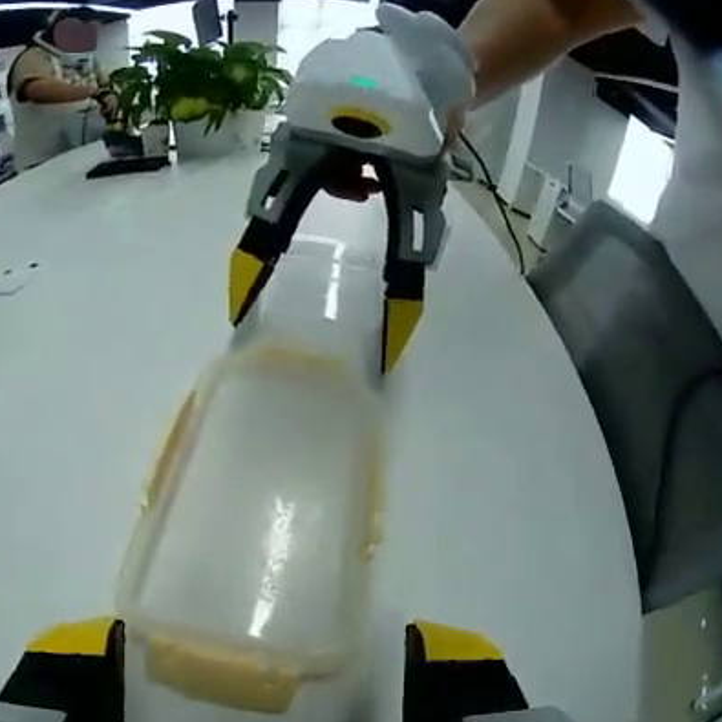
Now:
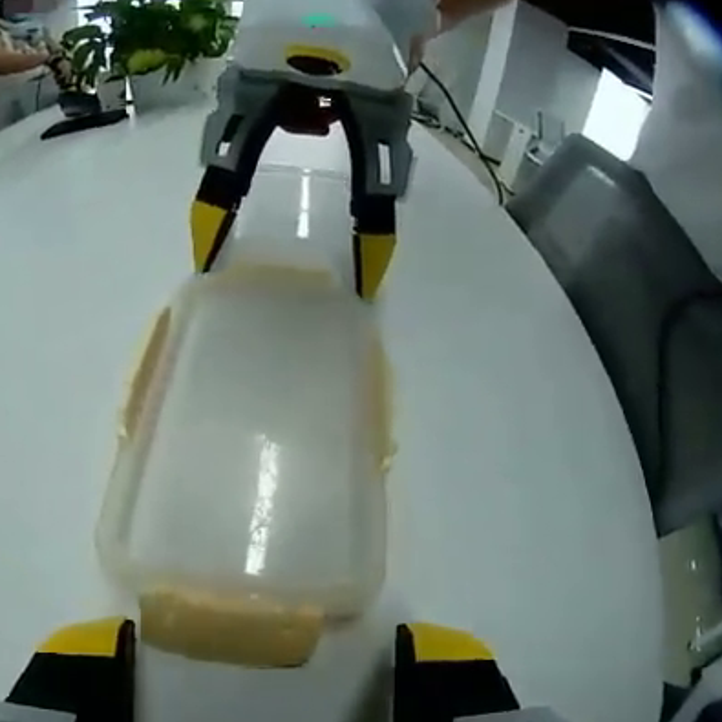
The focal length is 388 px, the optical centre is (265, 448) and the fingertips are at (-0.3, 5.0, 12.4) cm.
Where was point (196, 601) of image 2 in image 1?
[193, 653]
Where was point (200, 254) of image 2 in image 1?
[233, 308]
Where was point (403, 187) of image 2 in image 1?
[433, 255]
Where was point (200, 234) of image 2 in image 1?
[236, 288]
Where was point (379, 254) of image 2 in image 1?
[405, 322]
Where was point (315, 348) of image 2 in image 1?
[326, 435]
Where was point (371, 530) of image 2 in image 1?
[354, 605]
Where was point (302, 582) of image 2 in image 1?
[287, 646]
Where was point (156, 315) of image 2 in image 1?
[181, 401]
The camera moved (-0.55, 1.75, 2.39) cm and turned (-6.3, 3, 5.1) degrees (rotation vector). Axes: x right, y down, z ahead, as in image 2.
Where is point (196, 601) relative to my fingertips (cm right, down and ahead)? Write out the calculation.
In image 1: (193, 653)
Lens distortion: too large to triangulate
Estimated depth ~ 11.7 cm
Right of the camera ~ -2.2 cm
Down from the camera ~ 4.9 cm
Offset = (right, down, depth) - fingertips = (-2.2, 4.9, 11.7) - (-0.3, 5.0, 12.4) = (-1.9, -0.1, -0.7) cm
If I closed now, would that point be between the fingertips? yes
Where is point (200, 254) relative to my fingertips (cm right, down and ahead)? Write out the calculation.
In image 1: (233, 308)
Lens distortion: too large to triangulate
Estimated depth ~ 19.3 cm
Right of the camera ~ -3.6 cm
Down from the camera ~ -10.7 cm
Offset = (right, down, depth) - fingertips = (-3.6, -10.7, 19.3) - (-0.3, 5.0, 12.4) = (-3.3, -15.7, 6.9) cm
If I closed now, would that point be between the fingertips? no
